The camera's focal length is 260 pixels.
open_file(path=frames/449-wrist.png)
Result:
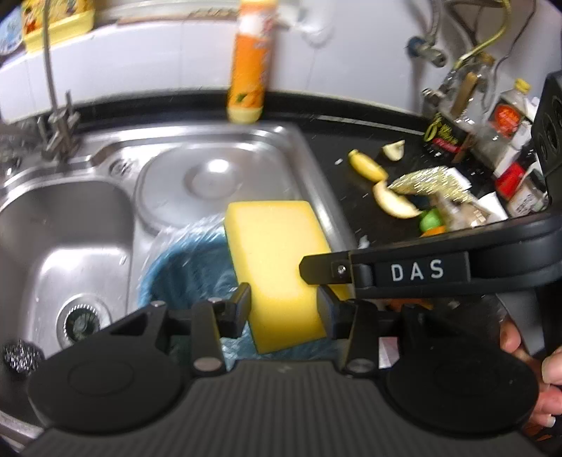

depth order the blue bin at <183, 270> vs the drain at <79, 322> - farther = the drain
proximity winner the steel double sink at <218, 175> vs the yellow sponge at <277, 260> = the yellow sponge
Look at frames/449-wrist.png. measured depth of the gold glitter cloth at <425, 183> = 318 mm
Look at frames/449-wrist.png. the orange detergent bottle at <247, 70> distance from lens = 328 mm
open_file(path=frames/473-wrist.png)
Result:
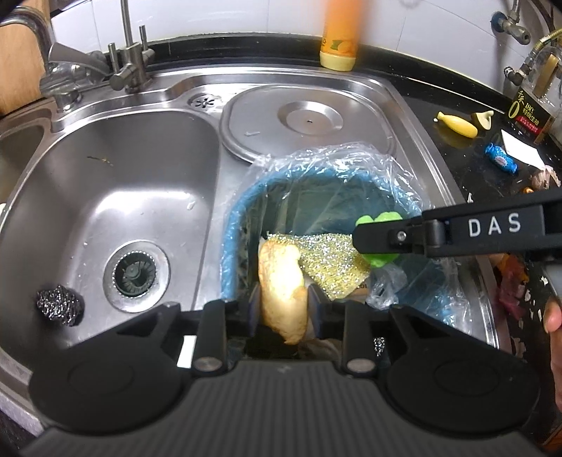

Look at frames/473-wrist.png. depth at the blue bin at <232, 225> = 188 mm
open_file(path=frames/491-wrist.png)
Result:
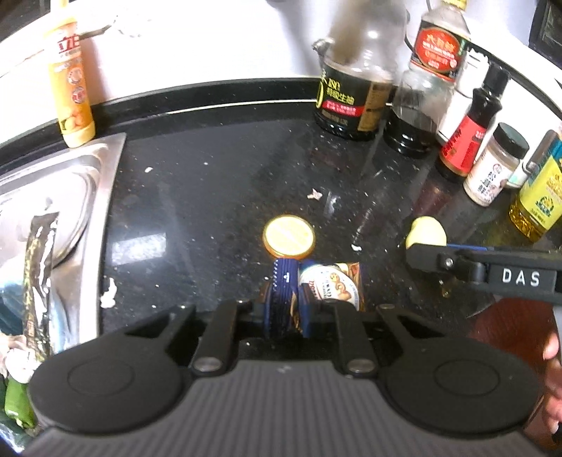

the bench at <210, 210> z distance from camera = 247 mm
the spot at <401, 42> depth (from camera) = 282 mm
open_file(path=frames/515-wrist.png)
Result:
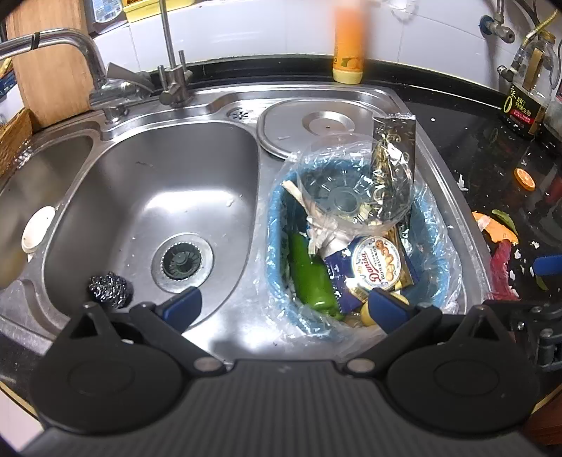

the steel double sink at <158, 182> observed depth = 454 mm
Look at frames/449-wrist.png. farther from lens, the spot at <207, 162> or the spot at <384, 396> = the spot at <207, 162>
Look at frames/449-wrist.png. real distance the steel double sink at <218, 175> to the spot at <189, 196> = 53 mm
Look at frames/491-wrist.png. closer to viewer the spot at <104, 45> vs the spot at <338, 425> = the spot at <338, 425>
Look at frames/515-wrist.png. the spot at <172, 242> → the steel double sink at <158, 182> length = 122 mm
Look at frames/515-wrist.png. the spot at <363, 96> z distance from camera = 398 mm
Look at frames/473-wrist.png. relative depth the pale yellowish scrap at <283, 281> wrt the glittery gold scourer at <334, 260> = -77 mm
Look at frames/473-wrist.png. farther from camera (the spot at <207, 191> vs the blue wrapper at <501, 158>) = the spot at <207, 191>
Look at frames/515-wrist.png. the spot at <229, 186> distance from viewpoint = 460 mm
